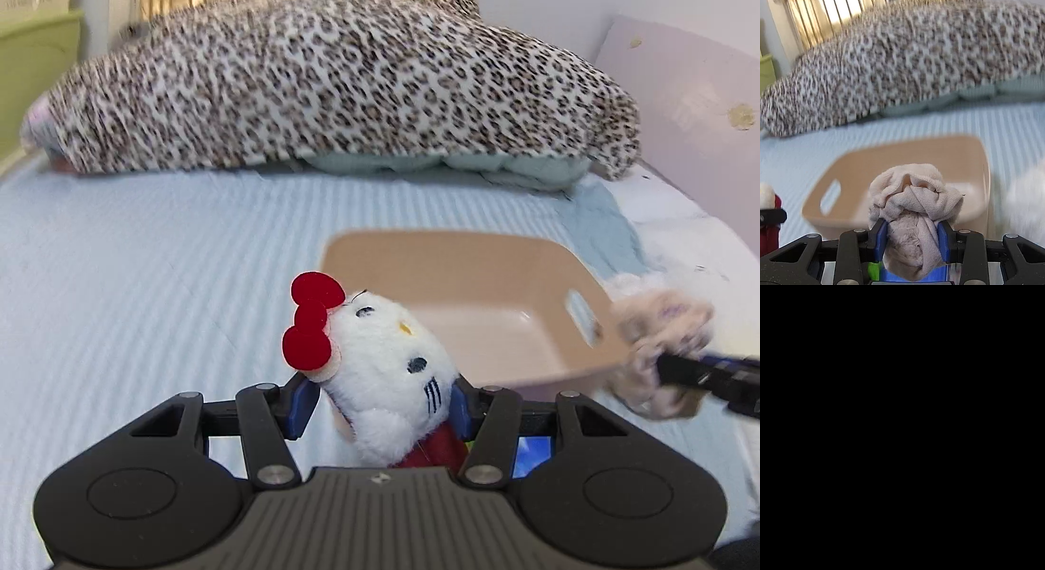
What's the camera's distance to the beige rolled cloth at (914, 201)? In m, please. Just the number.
0.118

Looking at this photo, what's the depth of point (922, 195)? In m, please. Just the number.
0.119

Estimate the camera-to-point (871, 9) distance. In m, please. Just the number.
1.507

